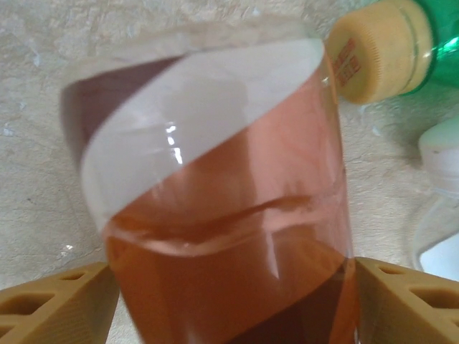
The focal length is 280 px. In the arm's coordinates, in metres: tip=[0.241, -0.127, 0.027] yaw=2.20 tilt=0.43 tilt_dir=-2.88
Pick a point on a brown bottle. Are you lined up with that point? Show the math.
Brown bottle: at (229, 215)
Going straight down, the gripper lands at: (229, 272)
Error right in the picture ≈ -0.004 m
Error up in the picture ≈ 0.024 m
Picture right, in the arm's axes = (cos(yaw), sin(yaw)) = (cos(2.20), sin(2.20)) = (-0.589, 0.808)
Picture up, in the arm's axes = (-sin(yaw), cos(yaw)) = (-0.808, -0.589)
Move = error right × picture right + error up × picture up = -0.004 × (-0.589, 0.808) + 0.024 × (-0.808, -0.589) = (-0.017, -0.017) m
New position = tip + move = (0.241, -0.127) + (-0.017, -0.017) = (0.224, -0.144) m
Distance to move = √((-0.017)² + (-0.017)²) = 0.024 m
Lined up (within 0.02 m)? 0.024 ≥ 0.02, so no
